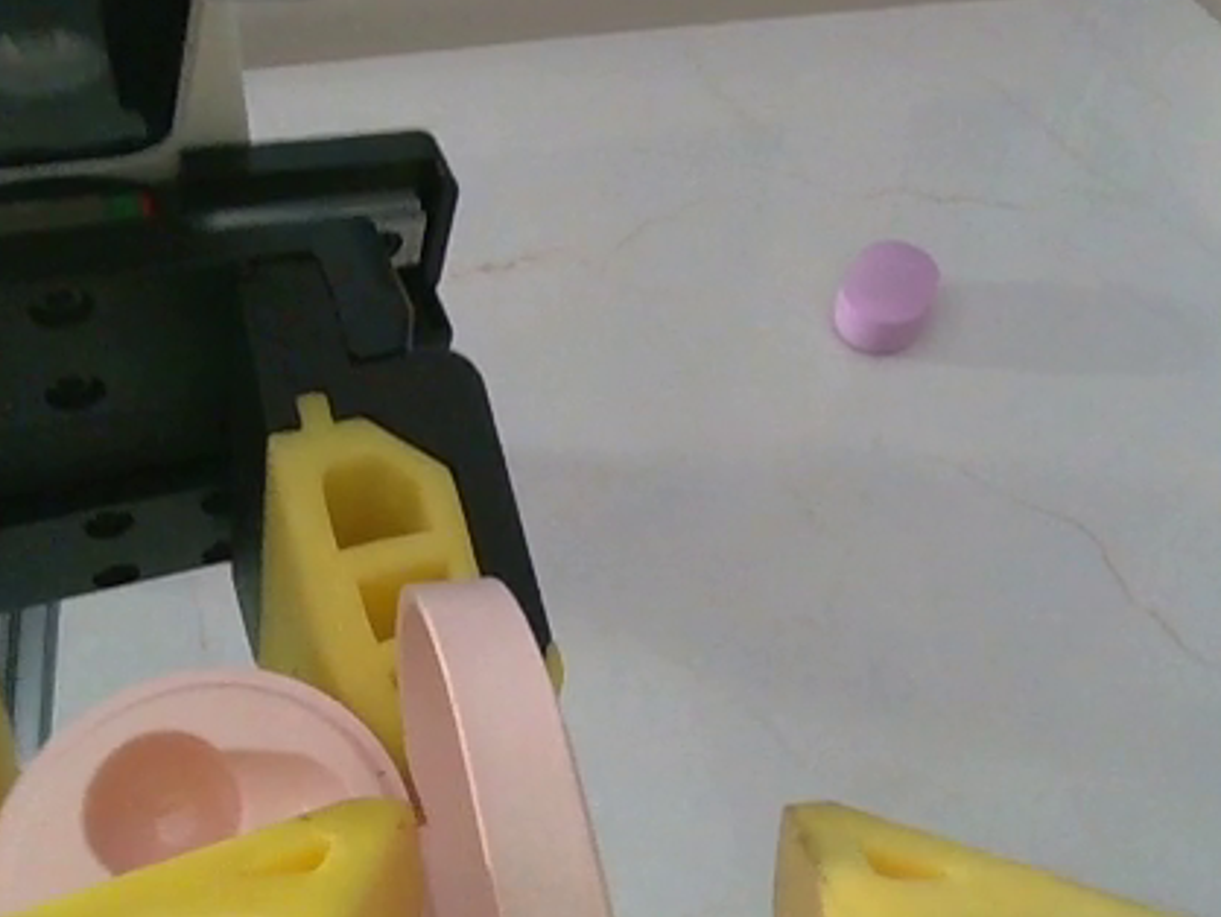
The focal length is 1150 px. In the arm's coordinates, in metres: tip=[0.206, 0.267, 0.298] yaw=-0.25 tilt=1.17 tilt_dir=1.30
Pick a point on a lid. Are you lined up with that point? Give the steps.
Lid: at (512, 860)
Where the gripper would land if lowered vertically: (597, 854)
Gap right in the image ≈ -0.007 m
Gap up in the image ≈ -0.007 m
Image right, in the arm's axes = (cos(yaw), sin(yaw)) = (cos(-0.25), sin(-0.25)) = (0.969, -0.247)
Image up, in the arm's axes = (-sin(yaw), cos(yaw)) = (0.247, 0.969)
Move = gap right × image right + gap up × image up = -0.007 × (0.969, -0.247) + (-0.007) × (0.247, 0.969) = (-0.009, -0.005) m
Goal = tip + move = (0.206, 0.267) + (-0.009, -0.005) = (0.197, 0.262) m
Distance to move = √((-0.009)² + (-0.005)²) = 0.010 m
Lined up (within 0.02 m)? 0.010 < 0.02, so yes
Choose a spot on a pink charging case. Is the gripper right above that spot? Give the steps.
Pink charging case: at (188, 763)
Where the gripper would land if lowered vertically: (597, 854)
Gap right in the image ≈ -0.040 m
Gap up in the image ≈ 0.014 m
Image right, in the arm's axes = (cos(yaw), sin(yaw)) = (cos(-0.25), sin(-0.25)) = (0.969, -0.247)
Image up, in the arm's axes = (-sin(yaw), cos(yaw)) = (0.247, 0.969)
Move = gap right × image right + gap up × image up = -0.040 × (0.969, -0.247) + 0.014 × (0.247, 0.969) = (-0.035, 0.023) m
Goal = tip + move = (0.206, 0.267) + (-0.035, 0.023) = (0.171, 0.290) m
Distance to move = √((-0.035)² + 0.023²) = 0.042 m
Lined up (within 0.02 m)? 0.042 ≥ 0.02, so no
